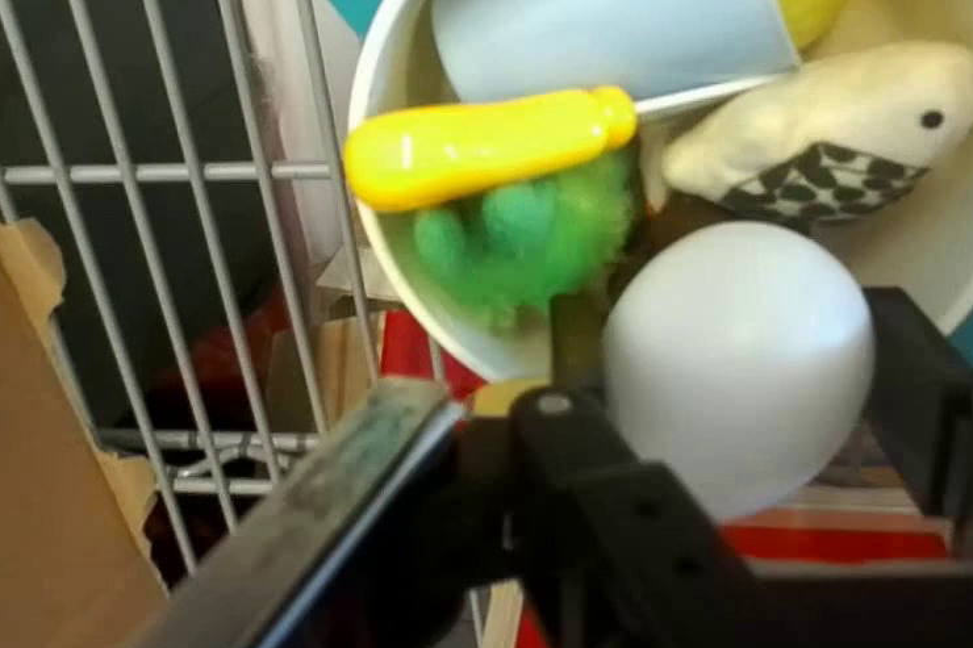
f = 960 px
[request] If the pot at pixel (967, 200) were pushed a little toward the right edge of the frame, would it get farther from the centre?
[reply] yes
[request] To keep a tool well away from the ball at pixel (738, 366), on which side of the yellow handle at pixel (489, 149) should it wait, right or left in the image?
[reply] left
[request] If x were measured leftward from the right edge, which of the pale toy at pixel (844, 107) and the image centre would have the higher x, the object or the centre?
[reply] the centre
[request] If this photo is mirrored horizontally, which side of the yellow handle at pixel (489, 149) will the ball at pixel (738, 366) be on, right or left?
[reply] left
